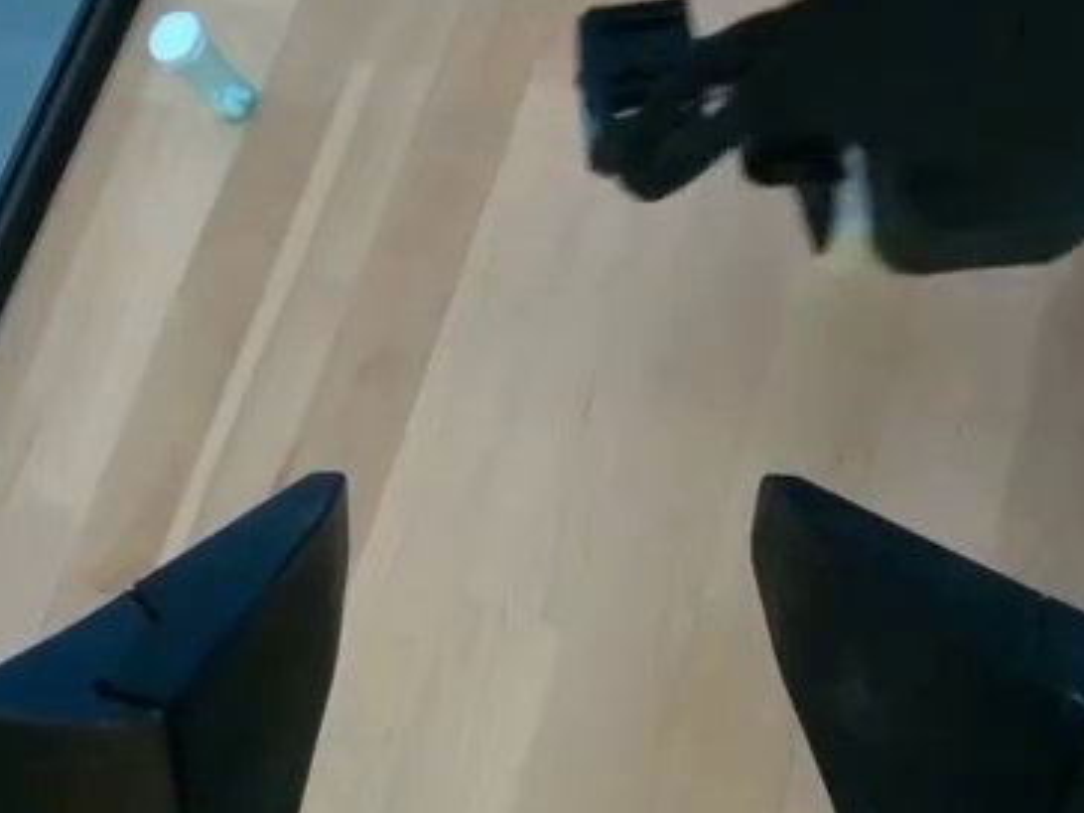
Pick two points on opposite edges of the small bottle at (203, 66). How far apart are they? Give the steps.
Physical span ≈ 6.4 cm
Edges: (157, 20), (248, 111)
Apparent span = sqrt((248 - 157)^2 + (111 - 20)^2) = 129 px
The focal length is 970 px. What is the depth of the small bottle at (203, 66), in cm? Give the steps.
Distance = focal length * physical span / apparent span = 970 * 6.4 / 129 = 48.1 cm
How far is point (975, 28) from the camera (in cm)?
14.9
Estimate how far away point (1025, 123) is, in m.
0.160
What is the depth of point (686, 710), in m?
0.366
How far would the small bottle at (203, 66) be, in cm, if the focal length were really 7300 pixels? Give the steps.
Distance = focal length * physical span / apparent span = 7300 * 6.4 / 129 = 362.2 cm
